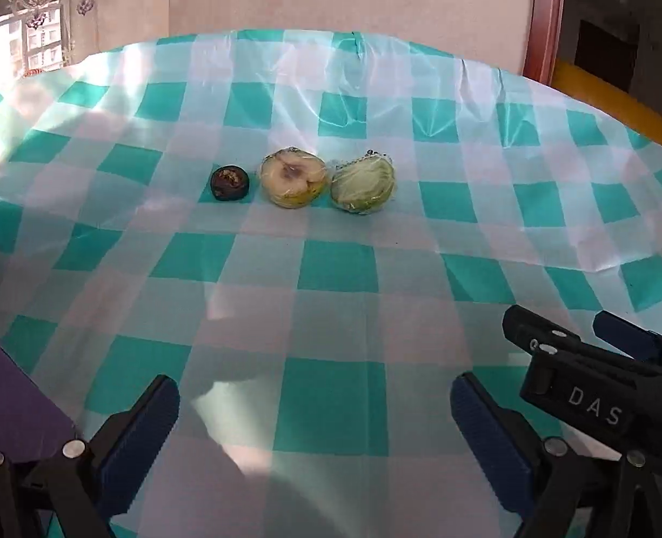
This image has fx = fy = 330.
Q: Estimate the distance between the camera and the checked tablecloth at [339, 400].
A: ~6 in
Q: Estimate the distance between the camera and the spot at pixel [206, 203].
A: ~12 in
Q: Estimate the distance between the camera and the spot at pixel [318, 276].
A: ~9 in
